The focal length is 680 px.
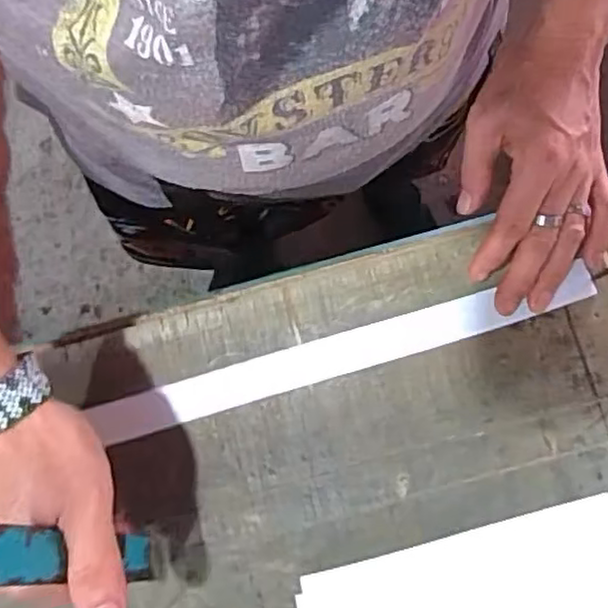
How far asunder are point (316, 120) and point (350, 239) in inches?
36.78

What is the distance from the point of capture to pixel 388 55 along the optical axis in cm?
28.2

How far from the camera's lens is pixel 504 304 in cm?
42.4

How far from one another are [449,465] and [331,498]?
0.075 meters

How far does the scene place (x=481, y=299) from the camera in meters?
0.425

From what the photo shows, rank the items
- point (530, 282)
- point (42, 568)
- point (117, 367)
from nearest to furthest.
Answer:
point (42, 568), point (530, 282), point (117, 367)

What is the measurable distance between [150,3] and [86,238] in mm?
1164

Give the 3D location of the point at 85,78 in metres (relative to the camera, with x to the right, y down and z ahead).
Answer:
(-0.088, -0.092, 0.272)

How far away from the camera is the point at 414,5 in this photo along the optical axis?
0.880ft

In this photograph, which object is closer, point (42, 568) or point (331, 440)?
point (42, 568)

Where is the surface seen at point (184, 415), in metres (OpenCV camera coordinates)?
(-0.074, 0.068, 0.448)

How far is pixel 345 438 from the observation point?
1.426ft

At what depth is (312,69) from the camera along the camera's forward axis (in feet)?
0.889

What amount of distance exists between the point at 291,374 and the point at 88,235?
0.984m

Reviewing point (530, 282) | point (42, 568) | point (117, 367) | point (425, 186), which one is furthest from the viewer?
point (425, 186)

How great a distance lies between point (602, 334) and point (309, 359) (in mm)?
188

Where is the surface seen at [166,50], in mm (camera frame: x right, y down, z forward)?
(-47, -88, 229)

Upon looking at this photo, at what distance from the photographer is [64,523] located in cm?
33.9

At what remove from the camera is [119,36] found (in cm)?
24.3

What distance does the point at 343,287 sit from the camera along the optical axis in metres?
0.445

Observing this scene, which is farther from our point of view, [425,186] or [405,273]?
[425,186]

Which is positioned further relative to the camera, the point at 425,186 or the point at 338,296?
the point at 425,186

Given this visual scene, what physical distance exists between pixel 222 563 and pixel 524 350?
22.7 centimetres
